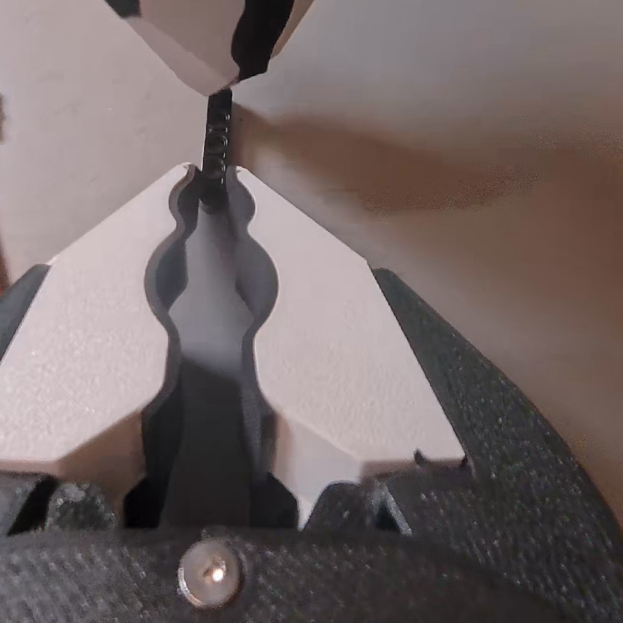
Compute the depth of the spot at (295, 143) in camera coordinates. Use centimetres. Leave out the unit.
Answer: 15.6
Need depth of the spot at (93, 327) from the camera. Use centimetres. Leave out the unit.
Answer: 7.9
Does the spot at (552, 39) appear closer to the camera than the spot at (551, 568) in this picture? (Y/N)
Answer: N
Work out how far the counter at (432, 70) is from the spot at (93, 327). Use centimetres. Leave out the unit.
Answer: 14.2
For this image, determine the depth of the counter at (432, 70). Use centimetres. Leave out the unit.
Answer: 16.9
